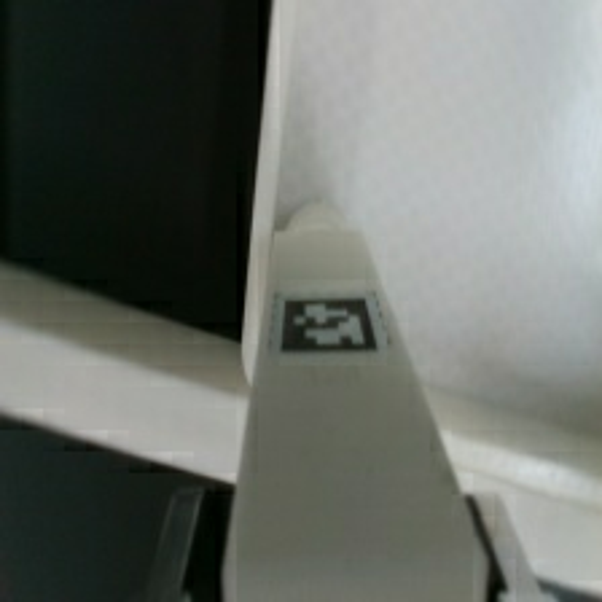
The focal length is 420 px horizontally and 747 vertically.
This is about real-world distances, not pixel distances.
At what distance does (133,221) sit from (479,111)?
0.142 meters

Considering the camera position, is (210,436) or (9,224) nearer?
(210,436)

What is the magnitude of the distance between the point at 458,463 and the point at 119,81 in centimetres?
15.5

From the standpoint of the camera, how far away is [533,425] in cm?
18.3

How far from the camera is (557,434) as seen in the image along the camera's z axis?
0.184 m

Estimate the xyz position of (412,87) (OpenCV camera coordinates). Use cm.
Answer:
(4.2, -4.6, 16.7)

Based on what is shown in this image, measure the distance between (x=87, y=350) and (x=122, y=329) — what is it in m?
0.017

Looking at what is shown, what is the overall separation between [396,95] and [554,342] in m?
0.092

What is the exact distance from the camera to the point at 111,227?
0.580 feet

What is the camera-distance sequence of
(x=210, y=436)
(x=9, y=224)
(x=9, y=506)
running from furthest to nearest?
(x=9, y=506), (x=9, y=224), (x=210, y=436)

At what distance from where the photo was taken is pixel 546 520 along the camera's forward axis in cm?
16.4

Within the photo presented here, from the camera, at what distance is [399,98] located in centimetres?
16.8

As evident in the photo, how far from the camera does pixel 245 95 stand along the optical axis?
16.8cm

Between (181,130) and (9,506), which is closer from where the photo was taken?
(181,130)

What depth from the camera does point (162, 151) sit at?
6.76 inches

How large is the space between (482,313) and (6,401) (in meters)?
0.187

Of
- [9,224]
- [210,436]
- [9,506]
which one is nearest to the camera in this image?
[210,436]

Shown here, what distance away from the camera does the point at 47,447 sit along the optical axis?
0.632ft

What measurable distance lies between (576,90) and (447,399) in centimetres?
8.5

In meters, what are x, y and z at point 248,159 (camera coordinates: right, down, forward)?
(-0.023, -0.031, 0.172)

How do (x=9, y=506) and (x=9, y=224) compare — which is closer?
(x=9, y=224)

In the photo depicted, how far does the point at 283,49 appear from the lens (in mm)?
140

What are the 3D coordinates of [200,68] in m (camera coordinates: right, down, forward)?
(-0.041, -0.050, 0.167)
